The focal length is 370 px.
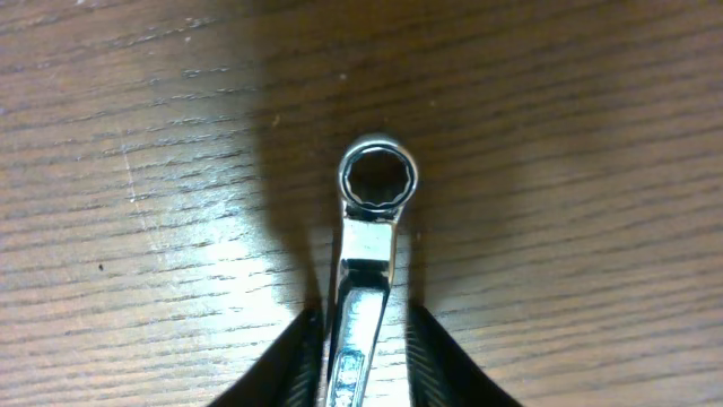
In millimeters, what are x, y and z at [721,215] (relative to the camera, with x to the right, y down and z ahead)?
(83, 3, 84)

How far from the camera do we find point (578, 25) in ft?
0.218

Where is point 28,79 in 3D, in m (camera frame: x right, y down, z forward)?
(-0.063, -0.023, 0.070)

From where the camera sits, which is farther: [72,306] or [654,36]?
[72,306]

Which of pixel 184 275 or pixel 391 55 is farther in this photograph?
pixel 184 275

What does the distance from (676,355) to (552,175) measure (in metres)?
0.072

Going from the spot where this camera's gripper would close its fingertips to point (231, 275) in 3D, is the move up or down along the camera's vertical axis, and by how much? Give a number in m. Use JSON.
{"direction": "up", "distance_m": 0.017}

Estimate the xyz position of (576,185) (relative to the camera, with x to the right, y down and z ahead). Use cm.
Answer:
(4.8, -0.4, 8.0)

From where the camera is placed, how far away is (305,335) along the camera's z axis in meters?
0.076

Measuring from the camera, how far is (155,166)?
7.7cm

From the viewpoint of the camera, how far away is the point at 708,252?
0.088m

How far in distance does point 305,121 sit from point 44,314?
0.284 ft

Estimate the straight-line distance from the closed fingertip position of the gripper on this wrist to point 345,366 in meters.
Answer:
0.008

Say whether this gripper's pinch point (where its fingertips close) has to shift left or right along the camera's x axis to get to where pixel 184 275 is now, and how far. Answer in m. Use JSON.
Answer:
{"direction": "left", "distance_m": 0.042}

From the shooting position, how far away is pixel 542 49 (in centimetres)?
6.8

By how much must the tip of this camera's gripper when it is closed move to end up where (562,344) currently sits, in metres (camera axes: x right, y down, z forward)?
(0.056, 0.004, 0.005)

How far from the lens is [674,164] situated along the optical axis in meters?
0.078

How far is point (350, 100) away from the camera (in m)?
0.072

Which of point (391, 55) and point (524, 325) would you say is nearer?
point (391, 55)

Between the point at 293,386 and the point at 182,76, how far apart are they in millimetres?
60

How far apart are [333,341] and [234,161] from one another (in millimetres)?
49

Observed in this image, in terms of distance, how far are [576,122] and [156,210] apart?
92mm

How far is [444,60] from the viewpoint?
6.9 centimetres

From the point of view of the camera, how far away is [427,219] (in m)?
0.083
